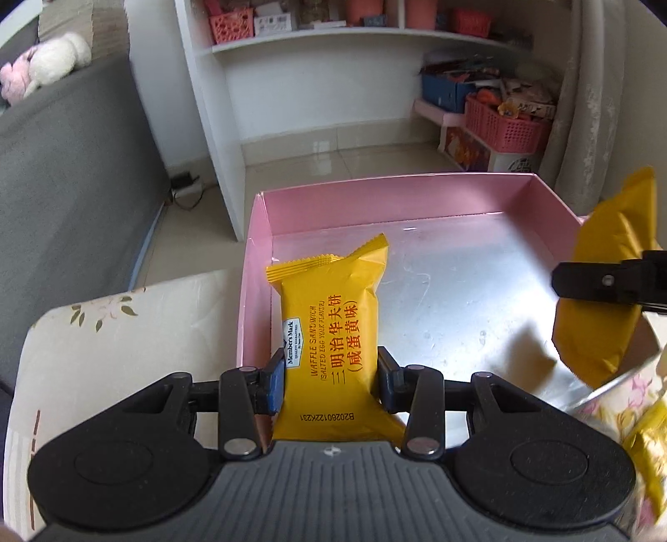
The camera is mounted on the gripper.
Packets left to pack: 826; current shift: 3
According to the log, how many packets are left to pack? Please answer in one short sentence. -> There are 826 packets left to pack.
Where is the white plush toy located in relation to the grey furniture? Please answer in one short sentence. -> The white plush toy is on top of the grey furniture.
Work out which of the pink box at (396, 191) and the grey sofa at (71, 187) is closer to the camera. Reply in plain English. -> The pink box at (396, 191) and the grey sofa at (71, 187) differ in depth, and the closer of them is the pink box.
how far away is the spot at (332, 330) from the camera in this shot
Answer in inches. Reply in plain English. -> Along the camera's viewing axis, the spot at (332, 330) is 4.8 in out.
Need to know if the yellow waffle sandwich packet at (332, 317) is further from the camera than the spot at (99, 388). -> No.
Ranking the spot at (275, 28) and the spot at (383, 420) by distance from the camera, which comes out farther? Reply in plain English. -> Out of the spot at (275, 28) and the spot at (383, 420), the one further from the camera is the spot at (275, 28).
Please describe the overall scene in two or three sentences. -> A black gripper is in the foreground of an indoor room, with a large, shallow open box just beyond it. Behind the box, a white shelving unit holds baskets and assorted household items. A piece of grey furniture stands on the left, and a pale curtain hangs on the right.
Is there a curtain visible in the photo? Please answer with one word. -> Yes
